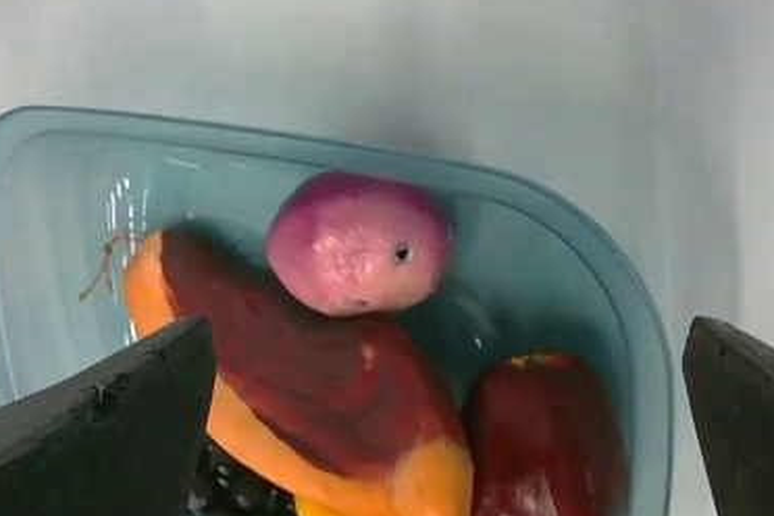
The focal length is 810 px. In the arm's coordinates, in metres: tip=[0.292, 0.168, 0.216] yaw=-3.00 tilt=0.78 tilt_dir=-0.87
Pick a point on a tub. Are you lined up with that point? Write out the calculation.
Tub: pixel (53, 157)
Spot straight below the gripper: (684, 167)
Error right in the picture ≈ -0.298 m
Error up in the picture ≈ -0.006 m
Picture right, in the arm's axes = (cos(yaw), sin(yaw)) = (cos(-3.00), sin(-3.00)) = (-0.990, -0.141)
Picture up, in the arm's axes = (-sin(yaw), cos(yaw)) = (0.141, -0.990)
Move = error right * picture right + error up * picture up = -0.298 * (-0.990, -0.141) + (-0.006) * (0.141, -0.990) = (0.294, 0.048) m
Target = tip + move = (0.292, 0.168) + (0.294, 0.048) = (0.586, 0.216) m
Distance to move = sqrt(0.294^2 + 0.048^2) = 0.298 m
Lined up (within 0.02 m)? 0.298 >= 0.02, so no
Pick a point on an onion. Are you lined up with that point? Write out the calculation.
Onion: pixel (358, 246)
Spot straight below the gripper: (684, 167)
Error right in the picture ≈ -0.107 m
Error up in the picture ≈ -0.027 m
Picture right, in the arm's axes = (cos(yaw), sin(yaw)) = (cos(-3.00), sin(-3.00)) = (-0.990, -0.141)
Picture up, in the arm's axes = (-sin(yaw), cos(yaw)) = (0.141, -0.990)
Move = error right * picture right + error up * picture up = -0.107 * (-0.990, -0.141) + (-0.027) * (0.141, -0.990) = (0.102, 0.042) m
Target = tip + move = (0.292, 0.168) + (0.102, 0.042) = (0.394, 0.210) m
Distance to move = sqrt(0.102^2 + 0.042^2) = 0.110 m
Lined up (within 0.02 m)? 0.110 >= 0.02, so no
